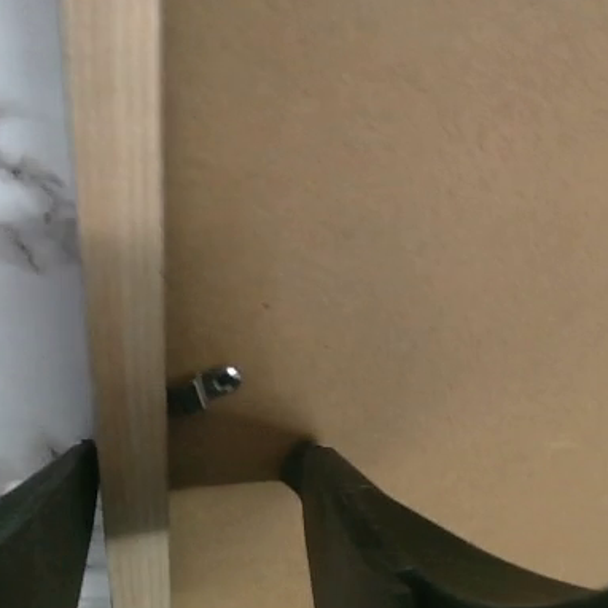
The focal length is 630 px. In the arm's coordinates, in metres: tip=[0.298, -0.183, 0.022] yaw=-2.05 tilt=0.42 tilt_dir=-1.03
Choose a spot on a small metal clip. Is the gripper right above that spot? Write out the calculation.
Small metal clip: pixel (215, 384)
Spot straight below the gripper: (201, 451)
Gap right in the picture ≈ 0.004 m
Gap up in the picture ≈ 0.019 m
Picture right, in the arm's axes = (cos(yaw), sin(yaw)) = (cos(-2.05), sin(-2.05)) = (-0.461, -0.887)
Picture up, in the arm's axes = (-sin(yaw), cos(yaw)) = (0.887, -0.461)
Move = gap right * picture right + gap up * picture up = 0.004 * (-0.461, -0.887) + 0.019 * (0.887, -0.461) = (0.015, -0.012) m
Target = tip + move = (0.298, -0.183) + (0.015, -0.012) = (0.313, -0.195) m
Distance to move = sqrt(0.015^2 + (-0.012)^2) = 0.019 m
Lined up (within 0.02 m)? 0.019 < 0.02, so yes
